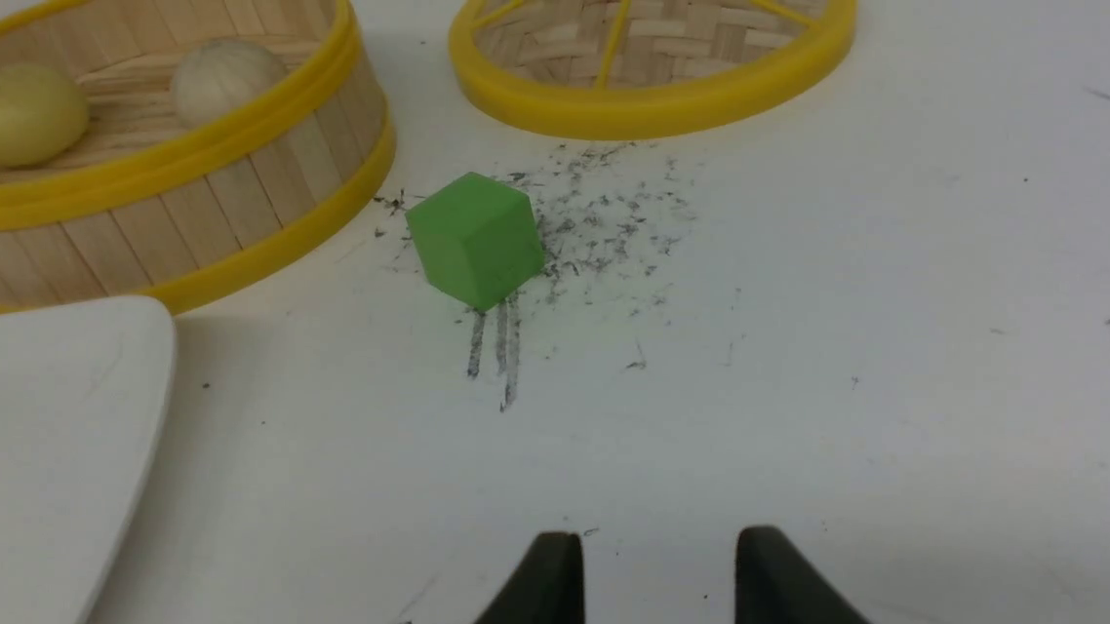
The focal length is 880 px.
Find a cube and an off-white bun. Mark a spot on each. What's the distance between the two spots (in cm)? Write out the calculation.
Cube: at (475, 239), depth ≈ 31.4 cm
Off-white bun: at (226, 79), depth ≈ 37.2 cm
Difference across the image ≈ 13.6 cm
Depth difference = 37.2 − 31.4 = 5.8 cm
Straight-line distance = √(difference across the image² + depth difference²) = √(13.6² + 5.8²) = 14.8 cm
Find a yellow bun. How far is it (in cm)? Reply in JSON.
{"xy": [26, 114], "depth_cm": 38.6}
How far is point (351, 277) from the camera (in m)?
0.359
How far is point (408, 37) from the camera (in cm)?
52.5
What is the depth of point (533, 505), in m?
0.264
